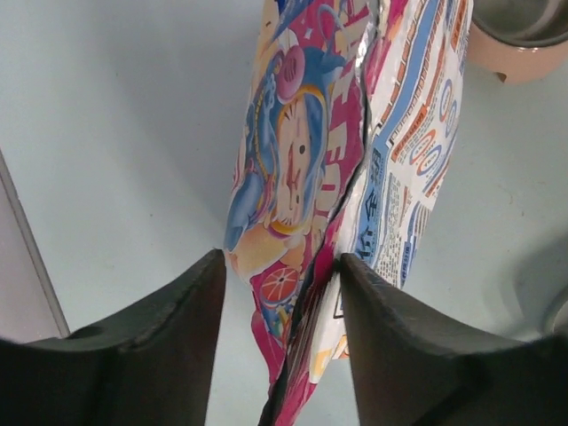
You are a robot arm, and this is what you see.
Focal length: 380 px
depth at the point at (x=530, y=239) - 40.0 cm
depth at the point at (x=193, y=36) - 42.5 cm
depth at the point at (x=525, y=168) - 39.9 cm
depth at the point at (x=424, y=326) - 7.8 cm
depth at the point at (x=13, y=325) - 43.5 cm
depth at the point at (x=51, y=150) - 44.2 cm
